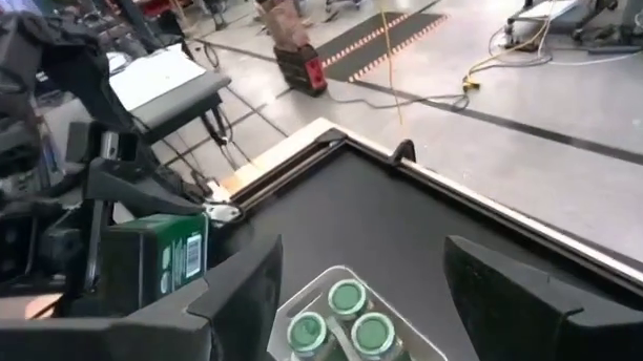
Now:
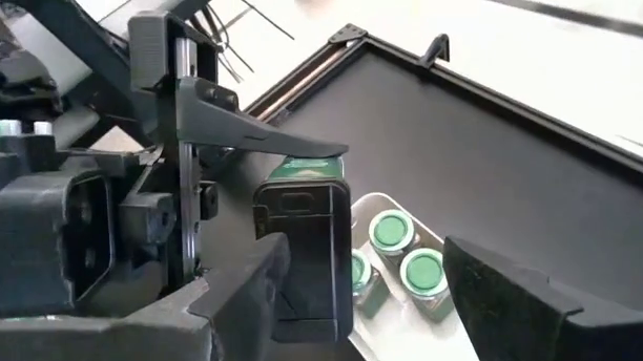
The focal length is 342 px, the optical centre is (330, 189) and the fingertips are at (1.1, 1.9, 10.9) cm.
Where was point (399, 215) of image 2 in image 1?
[355, 284]
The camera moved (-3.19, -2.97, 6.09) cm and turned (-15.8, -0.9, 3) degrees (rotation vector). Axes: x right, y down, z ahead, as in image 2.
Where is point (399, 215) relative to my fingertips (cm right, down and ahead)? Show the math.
Same point in image 1: (355, 284)
Lens distortion: small
Corrected for the turn = (355, 284) rotated by (15.8, 0.9, -3) degrees = (362, 186)
Parallax in x = 362 - 399 = -37 px
Pixels from centre = 362 - 330 = 32 px
Depth = (focal length * move right - pixels from centre * move ahead) / parallax = (342 * (-3.19) - 32 * 6.09) / (-37) = (-1090.98 - 194.88) / (-37) = -1285.86 / (-37) = 34.8 cm
Right of the camera = (x - centre x) * depth / focal length = (399 - 330) * 34.8 / 342 = 7.0 cm
Down from the camera = (y - centre y) * depth / focal length = (215 - 189) * 34.8 / 342 = 2.6 cm
From the fingertips = (right, down, depth) - fingertips = (7.0, 2.6, 34.8) - (1.1, 1.9, 10.9) = (5.9, 0.7, 23.9) cm
Between the fingers? no
